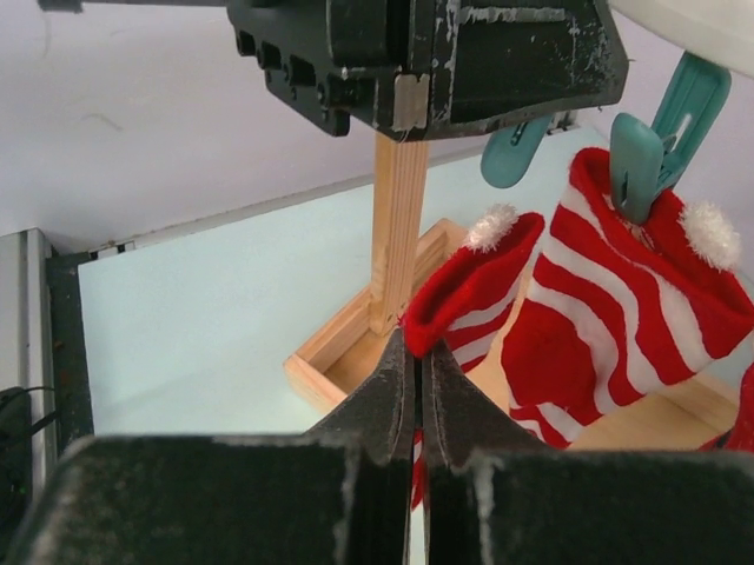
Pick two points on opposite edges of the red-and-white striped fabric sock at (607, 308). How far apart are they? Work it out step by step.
Physical span ≈ 7.4 cm
Edge pixels: (533, 280), (726, 355)
Span in the image = √((726 - 533)² + (355 - 280)²) = 207 px
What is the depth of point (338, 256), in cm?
58.5
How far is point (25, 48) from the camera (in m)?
0.448
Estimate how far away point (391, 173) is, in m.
0.354
